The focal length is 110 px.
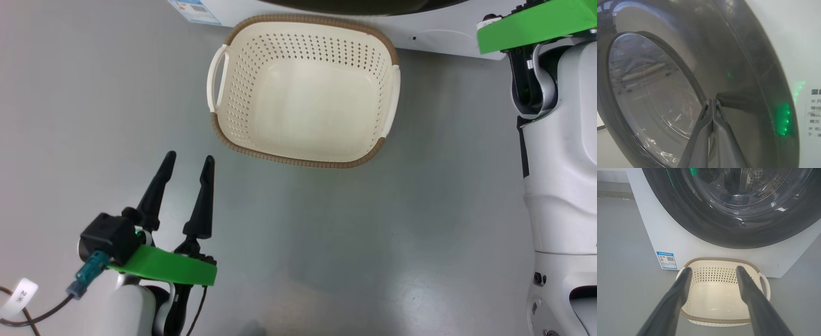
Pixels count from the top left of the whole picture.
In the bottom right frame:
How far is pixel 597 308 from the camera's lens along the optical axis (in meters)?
0.411

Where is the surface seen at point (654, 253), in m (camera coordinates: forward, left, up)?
(0.599, 0.274, -0.010)

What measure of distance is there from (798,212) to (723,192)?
0.196m

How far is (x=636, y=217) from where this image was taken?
79.3cm

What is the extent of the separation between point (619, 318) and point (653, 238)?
287mm

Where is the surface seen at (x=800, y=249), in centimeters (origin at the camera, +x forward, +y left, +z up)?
(38.4, -32.4, 0.8)

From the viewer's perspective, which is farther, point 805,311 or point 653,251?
point 653,251

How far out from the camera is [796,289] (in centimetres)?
49.7

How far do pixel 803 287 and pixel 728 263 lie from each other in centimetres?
39.3

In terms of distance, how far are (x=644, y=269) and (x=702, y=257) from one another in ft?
0.935

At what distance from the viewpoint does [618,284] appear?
18.86 inches

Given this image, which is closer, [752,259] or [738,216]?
[738,216]

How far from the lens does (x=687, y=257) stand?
0.456 meters

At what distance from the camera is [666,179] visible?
248 millimetres

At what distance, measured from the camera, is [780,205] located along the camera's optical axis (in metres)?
0.291

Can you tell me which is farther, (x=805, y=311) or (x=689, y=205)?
(x=805, y=311)

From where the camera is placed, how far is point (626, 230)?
71.2 centimetres
